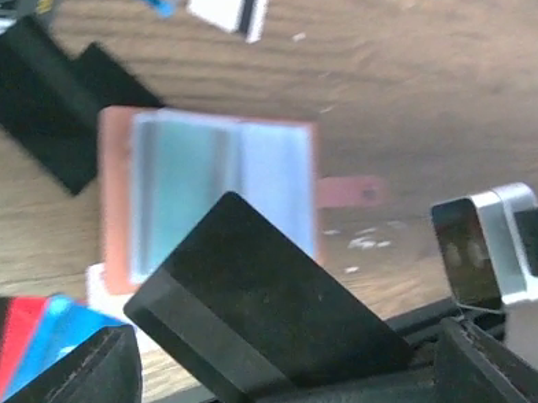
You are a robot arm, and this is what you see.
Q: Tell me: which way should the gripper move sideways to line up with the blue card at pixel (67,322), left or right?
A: left
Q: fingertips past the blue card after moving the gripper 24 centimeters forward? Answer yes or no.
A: yes
